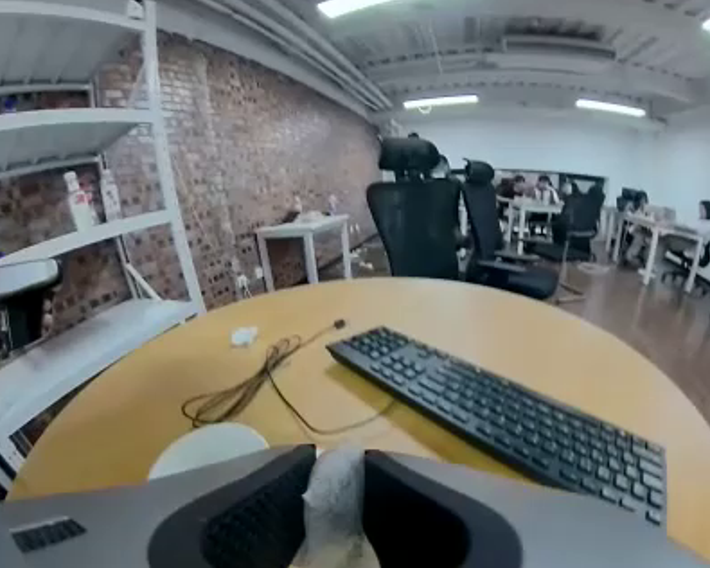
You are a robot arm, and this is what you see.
Of point x=292, y=139 and the round yellow wooden table @ x=585, y=337, the one in front from the camera's view is the round yellow wooden table @ x=585, y=337.
The image puts point x=403, y=319 at a depth of 0.525 metres.
The depth of point x=220, y=389 is 0.355 metres.
The distance from the camera to point x=270, y=272 comes out to 2.549 metres.
The distance from the camera to point x=141, y=177 is 1.386 metres.
Point x=119, y=135 is at a depth of 0.889 metres.
The camera sees point x=531, y=257 at a depth of 1.317 metres.
The segment joining the round yellow wooden table @ x=585, y=337 and point x=292, y=139 has a length of 3.026 metres.
